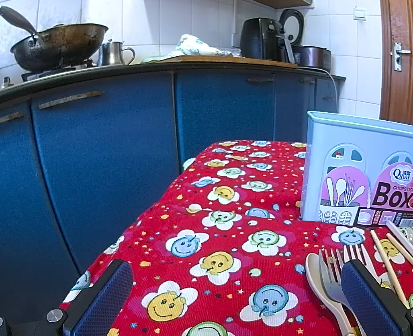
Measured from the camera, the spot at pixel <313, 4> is 1342 mm away.
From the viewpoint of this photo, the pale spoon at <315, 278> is 156 mm away.
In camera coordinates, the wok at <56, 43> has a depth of 528 mm.
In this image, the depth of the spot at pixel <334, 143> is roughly 212 mm.
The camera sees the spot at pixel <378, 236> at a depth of 197 mm.
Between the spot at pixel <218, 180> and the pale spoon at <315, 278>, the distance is 219 mm.
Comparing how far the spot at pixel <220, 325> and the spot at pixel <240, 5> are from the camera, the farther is the spot at pixel <240, 5>.
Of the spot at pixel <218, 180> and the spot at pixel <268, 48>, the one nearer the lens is the spot at pixel <218, 180>.
